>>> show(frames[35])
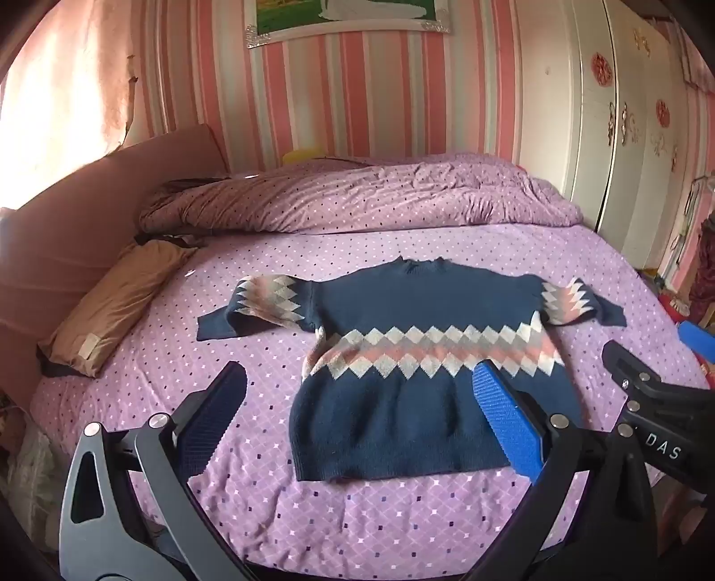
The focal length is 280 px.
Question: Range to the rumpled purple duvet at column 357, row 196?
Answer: 998 mm

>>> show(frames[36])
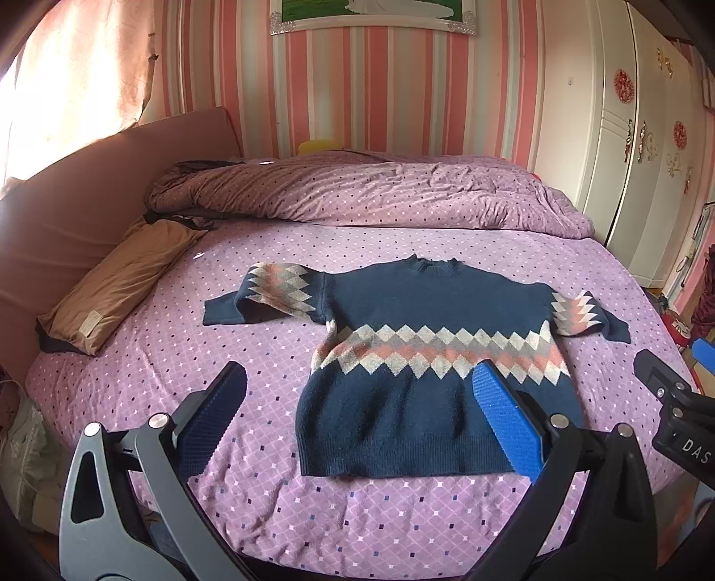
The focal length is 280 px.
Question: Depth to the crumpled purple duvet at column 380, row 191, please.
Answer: 983 mm

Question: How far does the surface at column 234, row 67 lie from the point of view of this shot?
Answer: 1348 mm

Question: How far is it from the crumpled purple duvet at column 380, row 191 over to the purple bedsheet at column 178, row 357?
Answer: 848 mm

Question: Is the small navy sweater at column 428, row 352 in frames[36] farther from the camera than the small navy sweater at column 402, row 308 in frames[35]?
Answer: no

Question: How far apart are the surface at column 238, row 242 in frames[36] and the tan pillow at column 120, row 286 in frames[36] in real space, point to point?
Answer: 459 mm

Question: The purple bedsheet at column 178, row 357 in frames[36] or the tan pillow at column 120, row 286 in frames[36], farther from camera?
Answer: the tan pillow

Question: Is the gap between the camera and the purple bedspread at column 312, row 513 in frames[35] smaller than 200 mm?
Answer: no

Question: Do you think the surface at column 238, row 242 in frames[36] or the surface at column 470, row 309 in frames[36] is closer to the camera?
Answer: the surface at column 470, row 309 in frames[36]

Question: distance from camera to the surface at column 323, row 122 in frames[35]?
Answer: 1610 mm

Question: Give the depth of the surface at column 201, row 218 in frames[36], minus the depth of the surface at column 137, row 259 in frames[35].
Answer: 229 mm

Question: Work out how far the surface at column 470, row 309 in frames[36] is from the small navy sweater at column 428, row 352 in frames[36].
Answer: 195 mm

